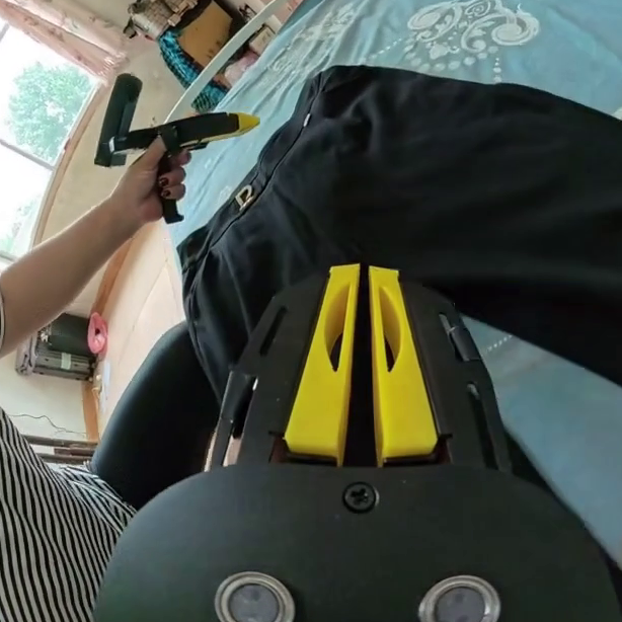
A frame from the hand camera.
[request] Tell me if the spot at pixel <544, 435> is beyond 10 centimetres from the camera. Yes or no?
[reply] yes
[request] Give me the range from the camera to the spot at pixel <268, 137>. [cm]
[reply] 49.0 centimetres
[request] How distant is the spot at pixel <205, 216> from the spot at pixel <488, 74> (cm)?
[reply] 56.3 centimetres
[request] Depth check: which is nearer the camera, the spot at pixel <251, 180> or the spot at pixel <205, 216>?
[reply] the spot at pixel <251, 180>
